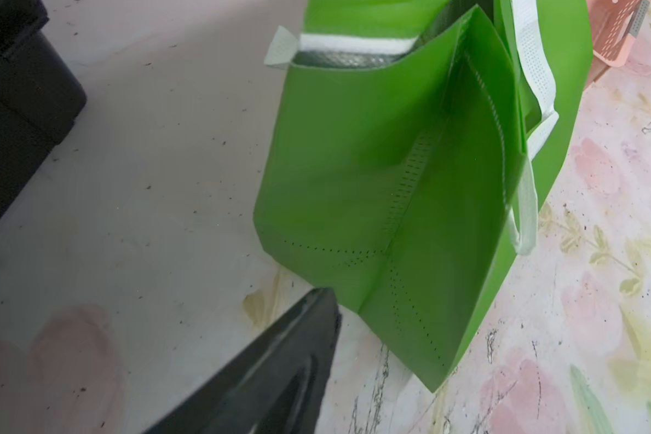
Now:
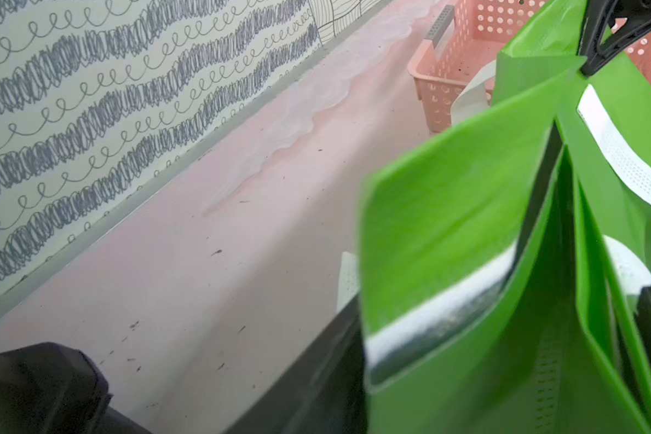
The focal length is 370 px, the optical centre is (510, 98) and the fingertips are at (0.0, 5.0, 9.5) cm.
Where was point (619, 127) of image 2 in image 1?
[542, 31]
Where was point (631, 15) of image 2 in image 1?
out of view
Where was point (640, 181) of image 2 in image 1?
[537, 78]
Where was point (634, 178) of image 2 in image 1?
[534, 73]
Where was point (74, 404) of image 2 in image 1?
[15, 11]
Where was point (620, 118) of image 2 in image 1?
[546, 24]
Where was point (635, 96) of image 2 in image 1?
[569, 13]
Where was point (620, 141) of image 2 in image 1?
[537, 41]
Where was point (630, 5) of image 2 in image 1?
out of view
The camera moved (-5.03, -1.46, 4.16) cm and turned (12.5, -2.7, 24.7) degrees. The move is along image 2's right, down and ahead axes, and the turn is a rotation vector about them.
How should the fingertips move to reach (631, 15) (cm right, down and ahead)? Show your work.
Match in image 1: out of view, so can't triangulate
Estimated depth ≈ 25.4 cm
Right of the camera ≈ 8.3 cm
Down from the camera ≈ -5.4 cm
From the fingertips = (right, down, depth) - fingertips = (8.3, -5.4, 25.4) - (0.0, 5.0, 9.5) = (8.3, -10.4, 15.9) cm
Between the fingers? no
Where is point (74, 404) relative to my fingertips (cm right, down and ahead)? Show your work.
Match in image 1: (15, 11)
Lens distortion: small, but non-square pixels can throw off triangulation
Estimated depth ≈ 16.3 cm
Right of the camera ≈ -19.3 cm
Down from the camera ≈ 12.7 cm
From the fingertips = (right, down, depth) - fingertips = (-19.3, 12.7, 16.3) - (0.0, 5.0, 9.5) = (-19.3, 7.7, 6.8) cm
Between the fingers? no
